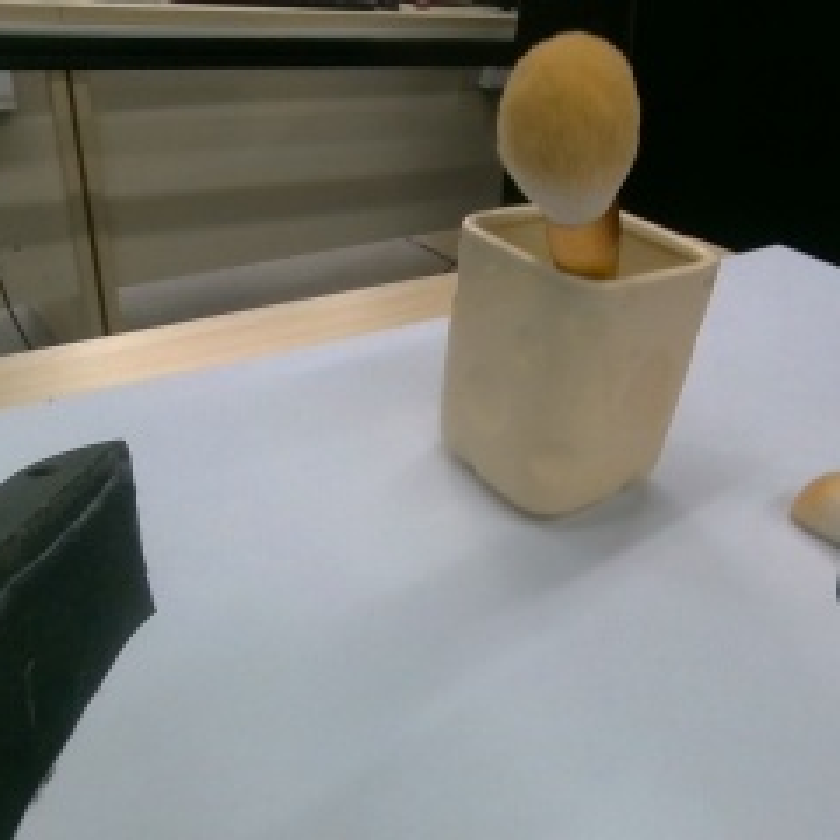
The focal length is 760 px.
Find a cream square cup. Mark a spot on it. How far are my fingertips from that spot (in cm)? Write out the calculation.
Where the fingertips would meet: at (486, 464), depth ≈ 11.2 cm
Cream square cup: at (568, 344), depth ≈ 27.0 cm
Ahead = object depth - fingertip depth = 27.0 - 11.2 = 15.8 cm
Right of the fingertips ≈ 4.4 cm
Down from the fingertips ≈ -3.3 cm
Total distance = √(ahead² + right² + down²) = √(15.8² + 4.4² + (-3.3)²) = 16.7 cm
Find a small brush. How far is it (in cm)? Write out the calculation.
Position in the image: (568, 106)
Edge pixels: (498, 141), (633, 163)
Size in the image = √((633 - 498)² + (163 - 141)²) = 137 px
Real size ≈ 4.1 cm
Depth = focal length × real size / size in the image = 760 × 4.1 / 137 = 22.7 cm
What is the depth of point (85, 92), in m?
1.28
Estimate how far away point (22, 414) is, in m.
0.35
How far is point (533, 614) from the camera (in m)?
0.27
